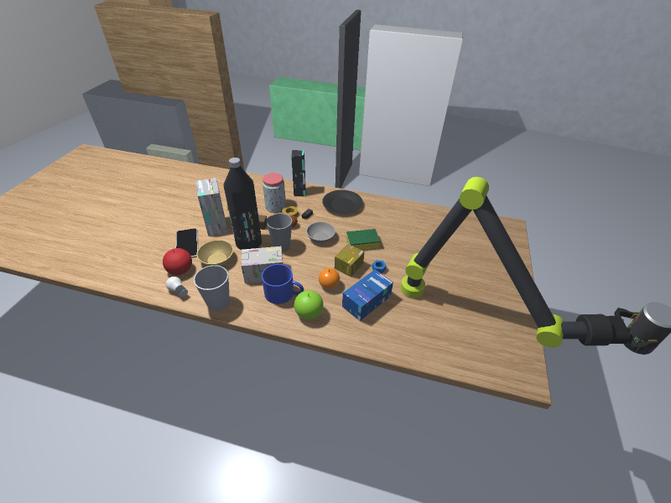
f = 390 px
Question: Judging from the image, how far is point (606, 308) from the mug at (276, 278) in feet? Digits only.
Answer: 5.6

Question: farther from camera: point (41, 363) than the can at (650, 326)? True or false?
Answer: True

Question: Need depth of the sponge at (363, 239) from the camera. In feet, please. Digits only.
Answer: 4.2

